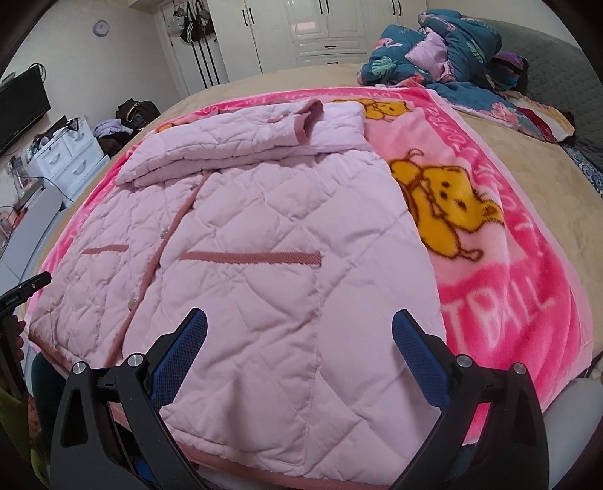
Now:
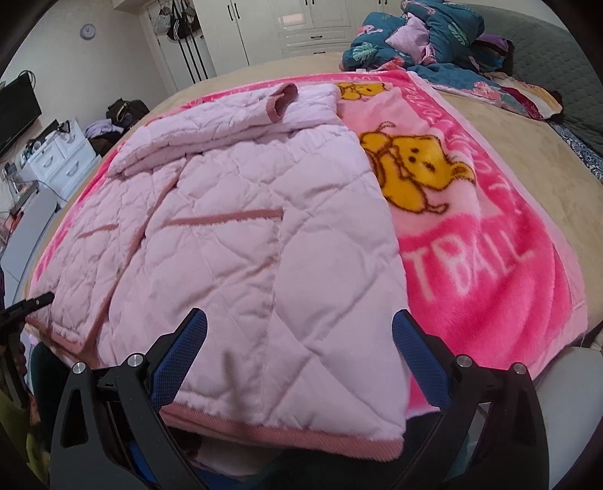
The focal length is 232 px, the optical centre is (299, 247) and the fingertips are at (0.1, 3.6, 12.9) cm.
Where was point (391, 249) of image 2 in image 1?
[435, 308]
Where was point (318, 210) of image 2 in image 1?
[360, 260]
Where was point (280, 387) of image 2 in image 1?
[325, 447]
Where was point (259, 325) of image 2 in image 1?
[304, 388]
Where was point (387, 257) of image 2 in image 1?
[432, 318]
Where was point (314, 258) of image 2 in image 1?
[360, 318]
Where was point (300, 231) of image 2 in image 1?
[343, 283]
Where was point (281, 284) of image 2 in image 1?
[325, 343]
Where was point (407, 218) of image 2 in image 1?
[442, 264]
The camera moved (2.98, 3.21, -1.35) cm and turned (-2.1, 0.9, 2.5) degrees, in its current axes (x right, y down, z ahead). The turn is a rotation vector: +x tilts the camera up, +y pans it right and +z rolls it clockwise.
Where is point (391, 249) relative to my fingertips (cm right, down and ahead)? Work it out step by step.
In image 1: (435, 308)
Lens distortion: too large to triangulate
Estimated depth ≈ 15.5 cm
Right of the camera ≈ 6.5 cm
Down from the camera ≈ 0.1 cm
From the fingertips = (right, down, depth) − fingertips = (6.5, 0.1, 15.5) − (0.1, 3.6, 12.9) = (6.4, -3.5, 2.6) cm
Would closing now pinch that exact spot? no
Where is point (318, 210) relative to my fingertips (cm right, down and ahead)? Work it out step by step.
In image 1: (360, 260)
Lens distortion: small
With the camera's turn undone = (360, 260) rotated by (2.1, -0.9, -2.5) degrees = (356, 249)
Parallax in y = 249 − 210 = 39 px
Pixels from centre = 249 − 247 = 2 px
Depth = (focal length × move down − pixels from centre × move ahead) ÷ parallax = (232 × 3.21 − 2 × (-1.35)) ÷ 39 = (744.72 − (-2.7)) ÷ 39 = 747.42 ÷ 39 = 19.2 cm
Right of the camera = (x − centre x) × depth ÷ focal length = (318 − 299) × 19.2 ÷ 232 = 1.6 cm
Down from the camera = (y − centre y) × depth ÷ focal length = (210 − 247) × 19.2 ÷ 232 = -3.1 cm
From the fingertips = (right, down, depth) − fingertips = (1.6, -3.1, 19.2) − (0.1, 3.6, 12.9) = (1.5, -6.7, 6.3) cm
Would closing now pinch that exact spot? no
